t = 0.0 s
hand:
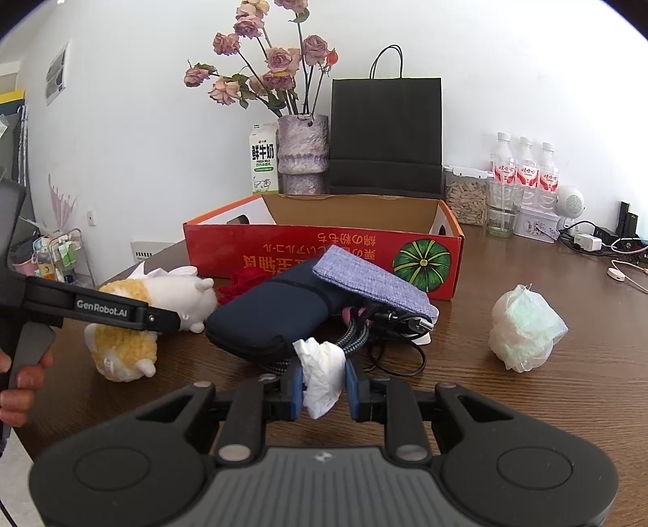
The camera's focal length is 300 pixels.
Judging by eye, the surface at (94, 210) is 121 centimeters from the camera.
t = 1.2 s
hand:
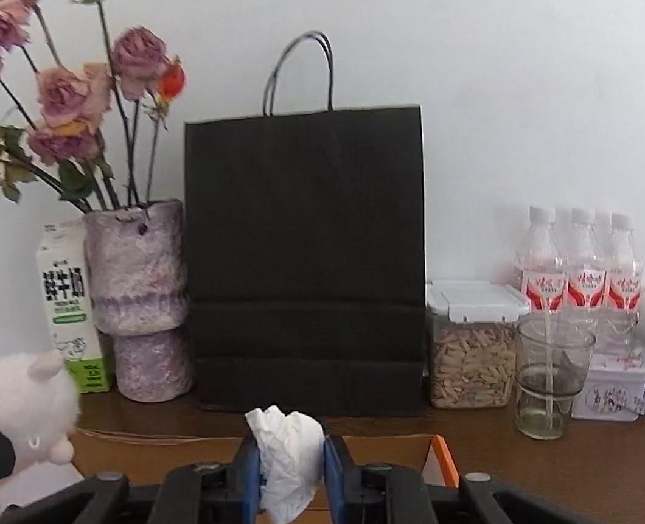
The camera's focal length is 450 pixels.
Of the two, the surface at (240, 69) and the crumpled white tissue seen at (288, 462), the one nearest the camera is the crumpled white tissue seen at (288, 462).
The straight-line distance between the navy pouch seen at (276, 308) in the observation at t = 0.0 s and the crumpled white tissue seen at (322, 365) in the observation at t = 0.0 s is 9 centimeters.
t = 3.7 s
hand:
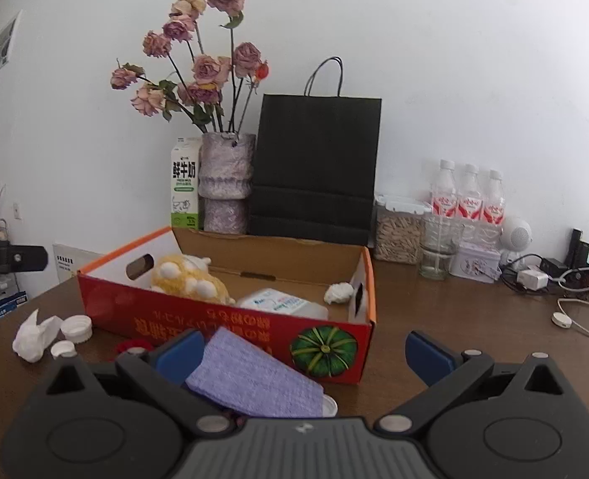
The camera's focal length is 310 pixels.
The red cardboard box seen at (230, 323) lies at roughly 27 centimeters from the camera.
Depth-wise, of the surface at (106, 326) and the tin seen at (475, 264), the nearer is the surface at (106, 326).
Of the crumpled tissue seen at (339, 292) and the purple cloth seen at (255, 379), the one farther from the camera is the crumpled tissue.
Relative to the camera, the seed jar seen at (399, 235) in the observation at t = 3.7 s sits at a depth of 61 centimeters.
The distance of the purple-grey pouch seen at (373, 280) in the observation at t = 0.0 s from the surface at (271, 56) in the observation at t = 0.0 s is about 57 centimeters.
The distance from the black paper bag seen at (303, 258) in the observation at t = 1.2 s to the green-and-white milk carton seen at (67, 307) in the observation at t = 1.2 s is 32 centimeters.
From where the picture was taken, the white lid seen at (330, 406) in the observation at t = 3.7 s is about 24 centimeters away.
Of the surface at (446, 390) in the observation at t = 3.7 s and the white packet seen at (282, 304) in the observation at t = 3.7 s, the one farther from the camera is the white packet seen at (282, 304) in the observation at t = 3.7 s.
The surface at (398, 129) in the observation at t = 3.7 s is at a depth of 66 centimeters.
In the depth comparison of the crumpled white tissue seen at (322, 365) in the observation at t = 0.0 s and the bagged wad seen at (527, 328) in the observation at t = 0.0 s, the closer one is the crumpled white tissue.
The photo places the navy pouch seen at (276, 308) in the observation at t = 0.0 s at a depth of 21 centimeters.
